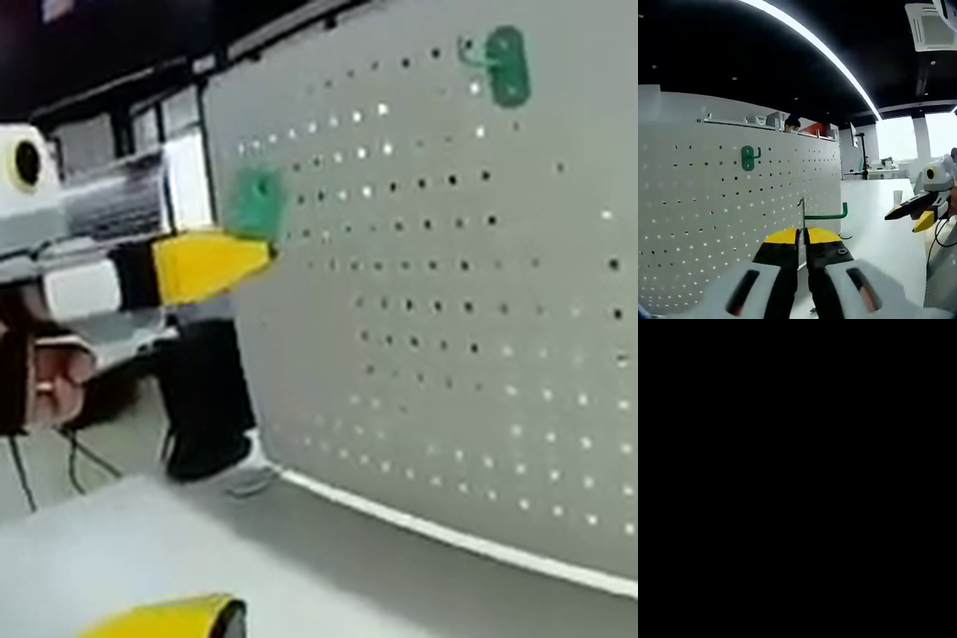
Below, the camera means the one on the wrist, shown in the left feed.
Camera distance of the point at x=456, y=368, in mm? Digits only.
423
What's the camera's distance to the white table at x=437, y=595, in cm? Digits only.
40.5
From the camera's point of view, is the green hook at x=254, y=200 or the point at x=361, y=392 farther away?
point at x=361, y=392
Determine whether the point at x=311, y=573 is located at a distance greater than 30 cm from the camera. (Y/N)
Y
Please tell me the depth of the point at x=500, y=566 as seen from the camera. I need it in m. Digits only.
0.422
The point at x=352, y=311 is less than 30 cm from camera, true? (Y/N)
N
